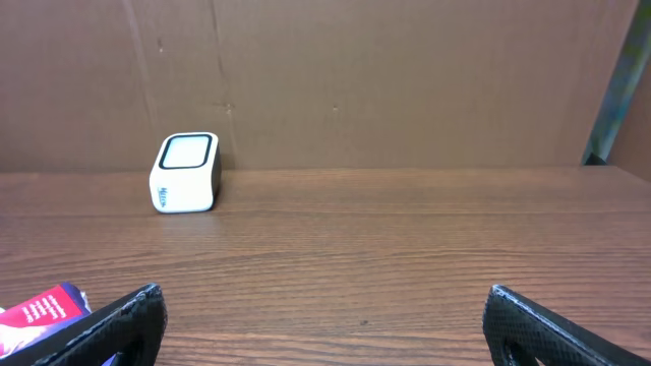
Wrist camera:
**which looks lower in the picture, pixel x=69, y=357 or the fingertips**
pixel x=69, y=357

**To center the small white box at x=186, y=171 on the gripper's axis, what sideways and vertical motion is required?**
left 0.203 m, down 0.117 m

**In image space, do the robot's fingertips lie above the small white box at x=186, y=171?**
no

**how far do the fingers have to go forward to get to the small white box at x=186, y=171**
0.375 m

